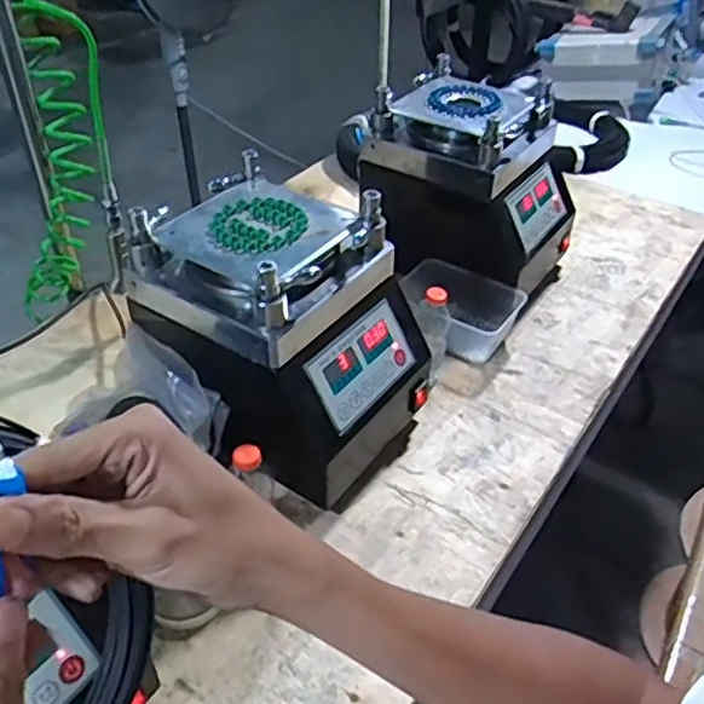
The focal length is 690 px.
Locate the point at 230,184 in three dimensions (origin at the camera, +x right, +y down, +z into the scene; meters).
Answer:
(-0.143, -0.197, 0.816)

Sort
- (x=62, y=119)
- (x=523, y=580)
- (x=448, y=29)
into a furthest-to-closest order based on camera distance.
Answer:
1. (x=448, y=29)
2. (x=523, y=580)
3. (x=62, y=119)

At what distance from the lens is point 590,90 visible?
5.524 feet

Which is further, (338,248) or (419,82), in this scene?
(419,82)

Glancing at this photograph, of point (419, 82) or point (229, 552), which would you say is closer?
point (229, 552)

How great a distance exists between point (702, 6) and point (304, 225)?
170.4cm

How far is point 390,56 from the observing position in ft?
5.273

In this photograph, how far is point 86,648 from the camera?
53.2cm

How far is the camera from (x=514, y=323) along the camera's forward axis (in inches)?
41.15

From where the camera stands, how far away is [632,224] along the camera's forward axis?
124.7 cm

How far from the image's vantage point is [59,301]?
106.0 centimetres

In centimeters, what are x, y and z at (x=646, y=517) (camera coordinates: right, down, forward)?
(71.3, 40.0, 168.0)

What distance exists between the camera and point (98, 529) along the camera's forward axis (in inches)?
10.39

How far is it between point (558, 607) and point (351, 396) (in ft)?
3.132

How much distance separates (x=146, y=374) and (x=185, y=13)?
5.472 feet

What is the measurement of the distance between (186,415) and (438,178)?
526 mm

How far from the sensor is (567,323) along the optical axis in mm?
1065

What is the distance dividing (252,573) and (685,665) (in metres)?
0.713

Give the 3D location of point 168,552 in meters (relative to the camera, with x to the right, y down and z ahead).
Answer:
(-0.073, 0.080, 0.277)

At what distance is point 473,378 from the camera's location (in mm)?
974

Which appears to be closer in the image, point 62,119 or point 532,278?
point 62,119

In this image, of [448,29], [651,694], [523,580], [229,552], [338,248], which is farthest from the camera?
[448,29]

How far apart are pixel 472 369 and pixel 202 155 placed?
1.704 metres
